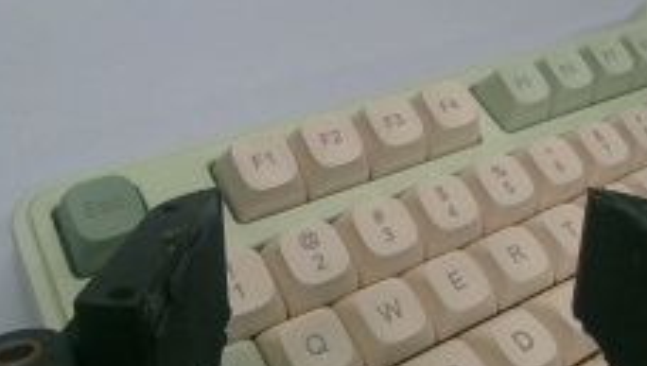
Which is at a greater distance from the camera, the spot at pixel x=520, y=197 or the spot at pixel x=634, y=52?

The spot at pixel x=634, y=52 is deeper.

Which is at a greater distance from the camera, the spot at pixel x=75, y=208 or the spot at pixel x=185, y=171?

The spot at pixel x=185, y=171 is deeper.

Which is at a greater distance from the camera, the spot at pixel x=566, y=228 or the spot at pixel x=617, y=129?

The spot at pixel x=617, y=129 is deeper.

How far from the camera would you say the spot at pixel x=634, y=185 is? Use cm.

17.0 cm, roughly.

distance the spot at pixel x=634, y=185 and the spot at pixel x=617, y=129
Use cm.

It's about 2.1 cm.

Determine the distance from the spot at pixel x=75, y=208 to the spot at pixel x=520, y=197. Use cm.

Somewhere around 10.6 cm.

